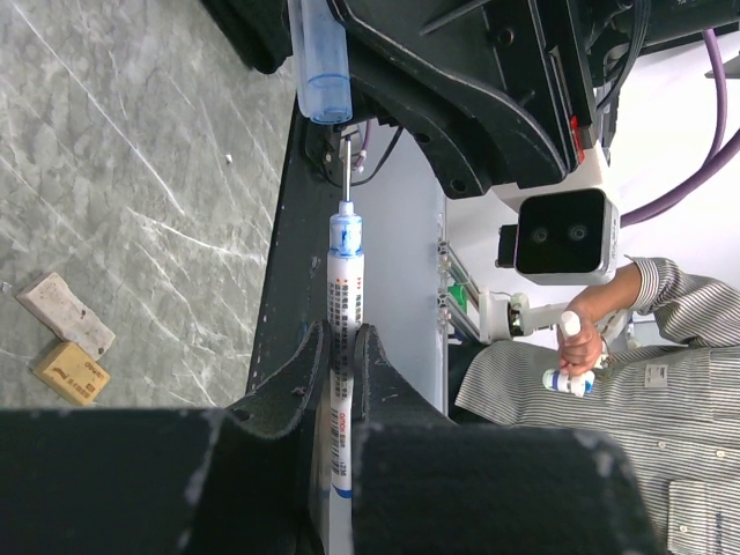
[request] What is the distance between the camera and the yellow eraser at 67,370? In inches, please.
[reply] That's 10 inches.
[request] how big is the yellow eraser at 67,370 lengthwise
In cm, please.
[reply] It's 4 centimeters long.
